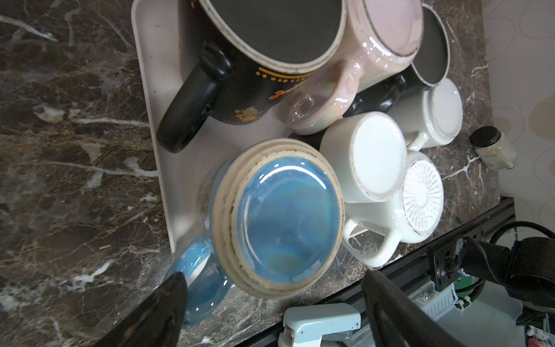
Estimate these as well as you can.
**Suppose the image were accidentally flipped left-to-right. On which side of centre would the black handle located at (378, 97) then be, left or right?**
left

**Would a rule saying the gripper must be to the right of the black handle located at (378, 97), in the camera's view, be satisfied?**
no

